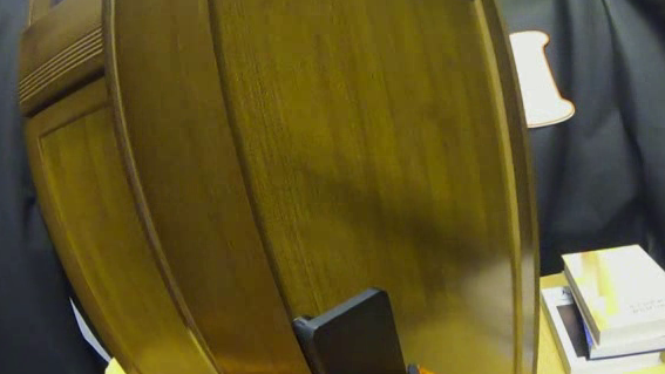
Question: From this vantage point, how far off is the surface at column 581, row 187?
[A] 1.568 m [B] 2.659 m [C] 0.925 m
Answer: C

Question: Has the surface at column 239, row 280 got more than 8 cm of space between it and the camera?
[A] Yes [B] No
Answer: A

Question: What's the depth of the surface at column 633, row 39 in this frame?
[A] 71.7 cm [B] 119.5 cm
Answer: A

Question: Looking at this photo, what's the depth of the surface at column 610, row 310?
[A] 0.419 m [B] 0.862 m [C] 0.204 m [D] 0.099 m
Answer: A

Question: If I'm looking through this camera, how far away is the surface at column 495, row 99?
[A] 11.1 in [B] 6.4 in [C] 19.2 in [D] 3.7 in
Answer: A

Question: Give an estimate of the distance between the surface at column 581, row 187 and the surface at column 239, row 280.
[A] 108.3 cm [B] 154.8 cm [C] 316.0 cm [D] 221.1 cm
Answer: A

